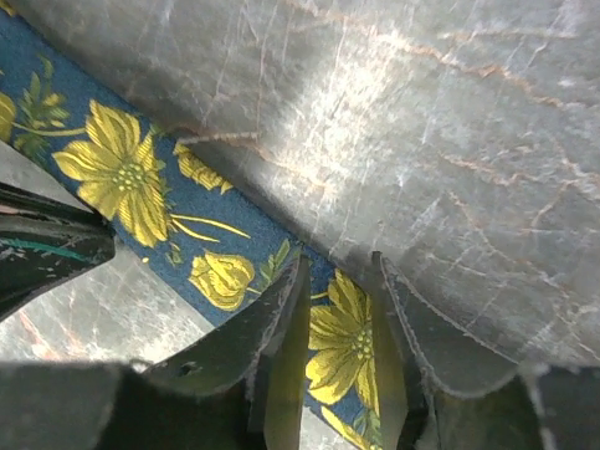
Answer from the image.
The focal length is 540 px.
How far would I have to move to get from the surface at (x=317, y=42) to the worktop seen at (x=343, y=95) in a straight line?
about 0.7 inches
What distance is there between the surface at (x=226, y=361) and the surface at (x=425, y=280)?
about 3.7 inches
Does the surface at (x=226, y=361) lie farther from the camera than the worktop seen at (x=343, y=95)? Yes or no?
no
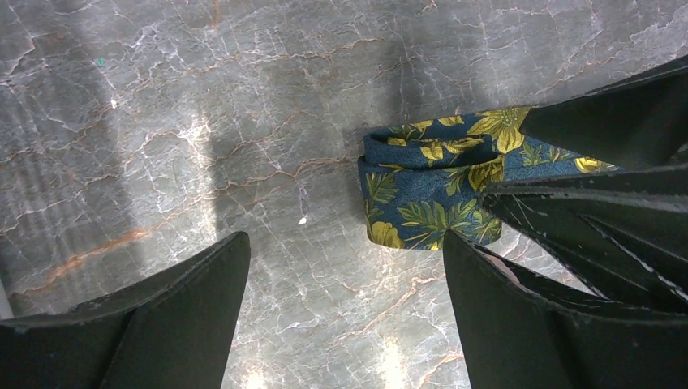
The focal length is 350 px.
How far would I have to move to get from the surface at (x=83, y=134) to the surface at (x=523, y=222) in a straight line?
about 7.8 inches
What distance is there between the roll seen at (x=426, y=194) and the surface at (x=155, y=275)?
about 4.4 inches
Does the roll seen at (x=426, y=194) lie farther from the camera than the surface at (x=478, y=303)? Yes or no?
yes
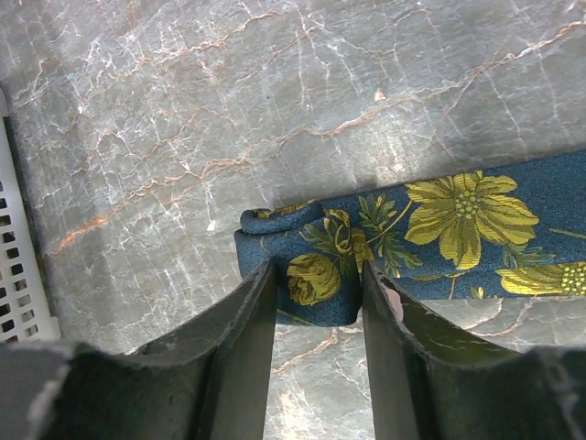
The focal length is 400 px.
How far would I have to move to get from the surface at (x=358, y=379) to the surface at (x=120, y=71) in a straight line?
about 7.8 inches
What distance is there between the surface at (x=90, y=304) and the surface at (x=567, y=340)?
about 10.6 inches
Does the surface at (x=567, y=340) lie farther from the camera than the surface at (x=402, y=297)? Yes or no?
yes
